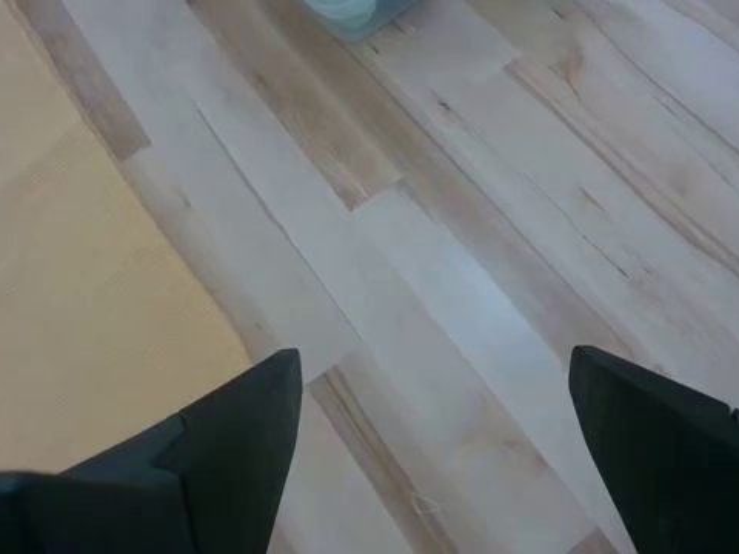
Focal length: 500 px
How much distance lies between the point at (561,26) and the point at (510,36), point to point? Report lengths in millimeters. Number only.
39

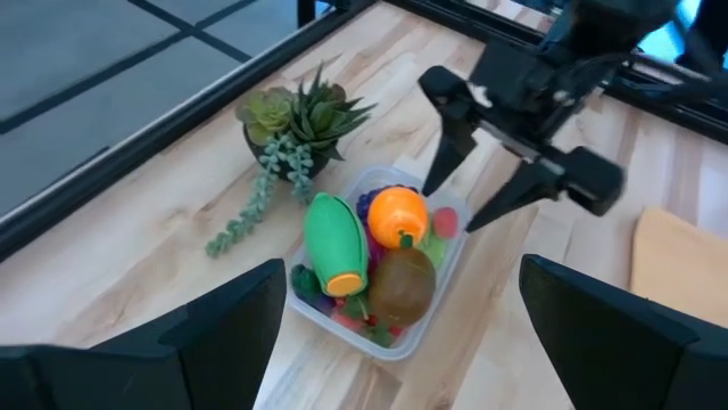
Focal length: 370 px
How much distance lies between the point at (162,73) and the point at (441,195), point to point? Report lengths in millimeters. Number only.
1862

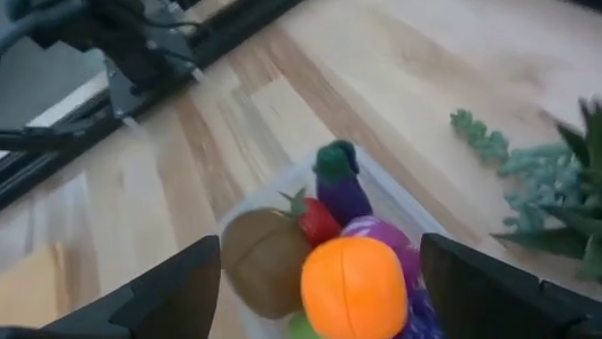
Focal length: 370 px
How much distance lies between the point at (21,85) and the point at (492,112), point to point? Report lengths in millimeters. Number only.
3635

